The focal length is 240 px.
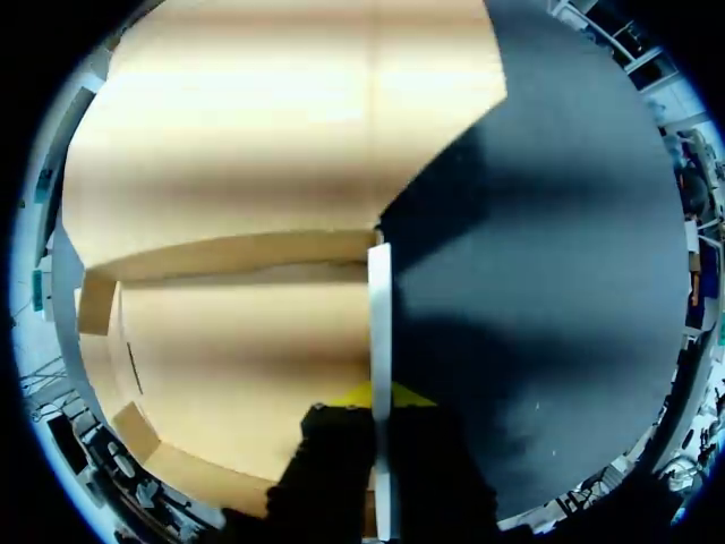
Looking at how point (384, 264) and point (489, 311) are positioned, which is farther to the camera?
point (489, 311)

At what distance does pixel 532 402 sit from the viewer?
0.108m

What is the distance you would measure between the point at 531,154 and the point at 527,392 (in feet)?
0.443

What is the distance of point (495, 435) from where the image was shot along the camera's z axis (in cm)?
10.9

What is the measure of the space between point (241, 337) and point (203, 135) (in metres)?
0.123

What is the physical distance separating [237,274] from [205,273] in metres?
0.022

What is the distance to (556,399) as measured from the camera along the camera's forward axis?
0.355 ft

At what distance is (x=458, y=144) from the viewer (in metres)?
0.097

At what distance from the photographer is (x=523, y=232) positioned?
0.329 ft

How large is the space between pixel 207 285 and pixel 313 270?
59 mm

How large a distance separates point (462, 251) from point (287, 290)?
8.0 centimetres

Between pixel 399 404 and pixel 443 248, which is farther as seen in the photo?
pixel 443 248

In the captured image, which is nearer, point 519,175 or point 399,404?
point 399,404

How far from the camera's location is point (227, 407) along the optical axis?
0.103 metres

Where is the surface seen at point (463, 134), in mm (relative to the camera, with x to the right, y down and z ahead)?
(43, -81, 97)

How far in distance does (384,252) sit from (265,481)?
0.165 metres

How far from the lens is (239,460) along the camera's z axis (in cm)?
10.6

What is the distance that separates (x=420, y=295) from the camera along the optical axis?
102 millimetres

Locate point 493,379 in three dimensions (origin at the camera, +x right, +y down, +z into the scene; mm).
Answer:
(58, 45, 106)

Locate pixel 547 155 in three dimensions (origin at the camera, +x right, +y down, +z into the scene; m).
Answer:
(0.100, -0.080, 0.097)

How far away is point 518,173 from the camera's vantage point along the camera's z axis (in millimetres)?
98
